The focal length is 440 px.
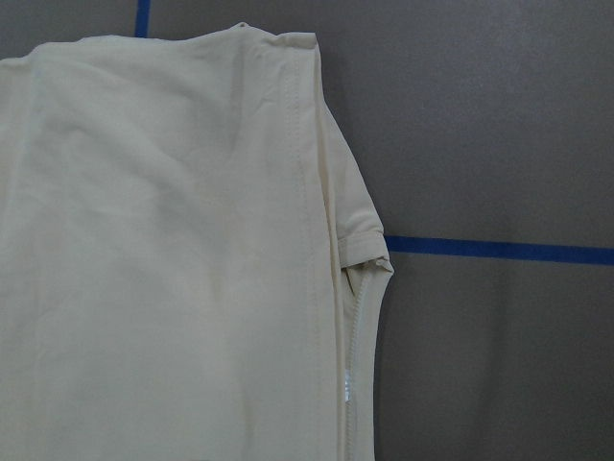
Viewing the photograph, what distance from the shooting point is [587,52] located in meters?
0.28

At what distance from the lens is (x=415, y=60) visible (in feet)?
0.95

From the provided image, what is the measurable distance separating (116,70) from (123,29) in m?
0.04

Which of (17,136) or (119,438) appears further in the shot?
(17,136)

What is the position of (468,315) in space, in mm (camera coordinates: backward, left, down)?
(-272, -98, 53)

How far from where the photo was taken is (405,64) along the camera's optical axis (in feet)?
0.96

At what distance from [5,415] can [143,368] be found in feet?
0.36

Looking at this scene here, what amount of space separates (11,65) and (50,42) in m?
0.04

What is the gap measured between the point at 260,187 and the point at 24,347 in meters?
0.20

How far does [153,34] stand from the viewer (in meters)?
0.33

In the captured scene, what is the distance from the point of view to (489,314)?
0.27 m

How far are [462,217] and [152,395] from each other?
0.23 m

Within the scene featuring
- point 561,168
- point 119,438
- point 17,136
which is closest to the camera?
point 561,168

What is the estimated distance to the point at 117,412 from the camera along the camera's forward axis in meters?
0.30

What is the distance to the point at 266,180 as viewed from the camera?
29.7cm

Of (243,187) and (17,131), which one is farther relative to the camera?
(17,131)

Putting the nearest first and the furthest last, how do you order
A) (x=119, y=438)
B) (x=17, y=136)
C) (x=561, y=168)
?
(x=561, y=168) → (x=119, y=438) → (x=17, y=136)

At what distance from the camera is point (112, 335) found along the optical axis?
30.1 cm

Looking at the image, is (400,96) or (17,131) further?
(17,131)

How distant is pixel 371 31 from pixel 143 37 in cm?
16.7

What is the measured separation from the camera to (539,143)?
275 mm

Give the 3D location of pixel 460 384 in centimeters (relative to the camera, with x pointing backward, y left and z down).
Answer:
(-26.9, -9.2, 9.4)

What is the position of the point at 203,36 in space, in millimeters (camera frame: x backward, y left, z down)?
(-308, 72, -133)
